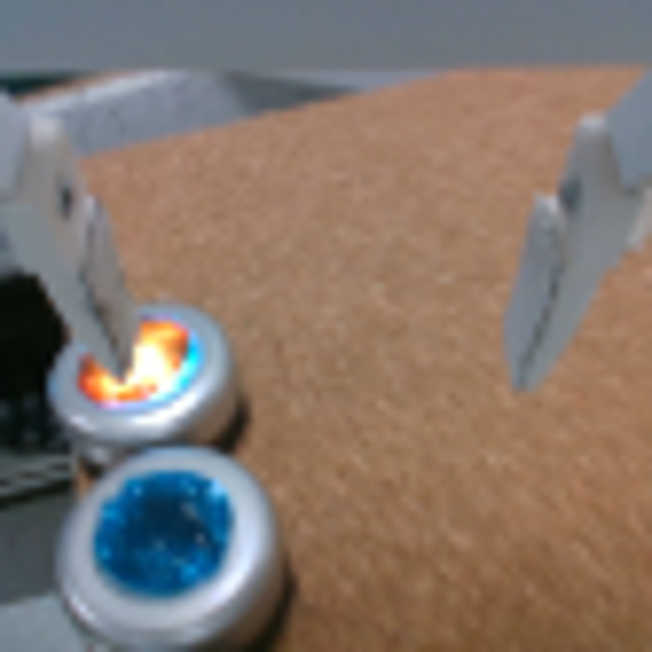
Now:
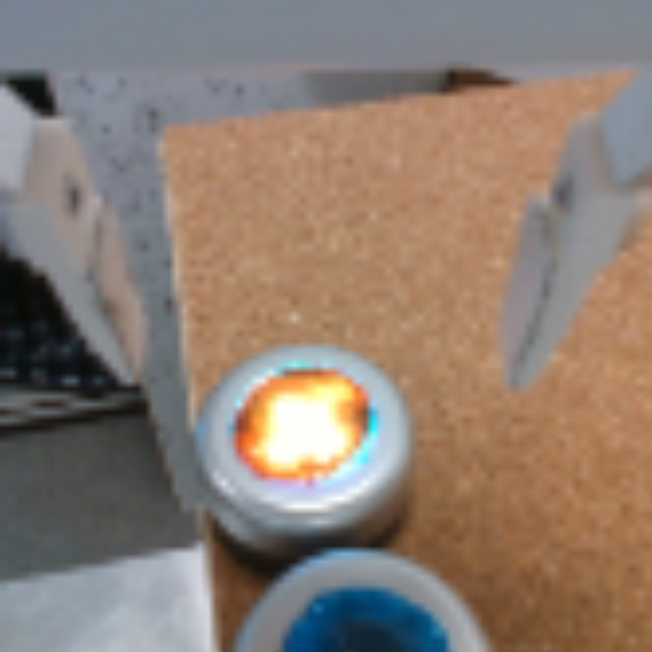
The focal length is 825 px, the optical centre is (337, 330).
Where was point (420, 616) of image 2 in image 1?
[211, 484]
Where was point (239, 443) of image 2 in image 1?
[79, 380]
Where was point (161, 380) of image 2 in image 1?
hidden
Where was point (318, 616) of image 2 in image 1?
[127, 492]
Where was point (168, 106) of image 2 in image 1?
hidden
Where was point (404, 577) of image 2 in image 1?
[206, 461]
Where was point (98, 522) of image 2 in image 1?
hidden
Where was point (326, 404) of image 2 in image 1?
[153, 342]
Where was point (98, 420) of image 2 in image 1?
hidden
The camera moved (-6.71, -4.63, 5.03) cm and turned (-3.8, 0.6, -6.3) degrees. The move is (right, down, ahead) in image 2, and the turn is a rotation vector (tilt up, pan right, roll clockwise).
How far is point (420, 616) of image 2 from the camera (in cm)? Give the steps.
In image 1: (211, 484)
Lens distortion: small
With the camera's turn undone = (211, 484) rotated by (3.8, -0.6, 6.3) degrees = (190, 413)
Shift in x = 190 - 420 = -230 px
Pixels from centre = 190 - 337 = -147 px
Depth = (focal length · move right - pixels from centre · move ahead) / shift = (825 · (-6.71) - (-147) · 5.03) / (-230) = (-5535.75 - (-739.41)) / (-230) = -4796.34 / (-230) = 20.9 cm
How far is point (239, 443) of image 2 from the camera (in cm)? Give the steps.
In image 1: (79, 380)
Lens distortion: small
With the camera's turn undone = (79, 380) rotated by (3.8, -0.6, 6.3) degrees = (69, 296)
Shift in x = 69 - 239 = -170 px
Pixels from centre = 69 - 337 = -268 px
Depth = (focal length · move right - pixels from centre · move ahead) / shift = (825 · (-6.71) - (-268) · 5.03) / (-170) = (-5535.75 - (-1348.04)) / (-170) = -4187.71 / (-170) = 24.6 cm
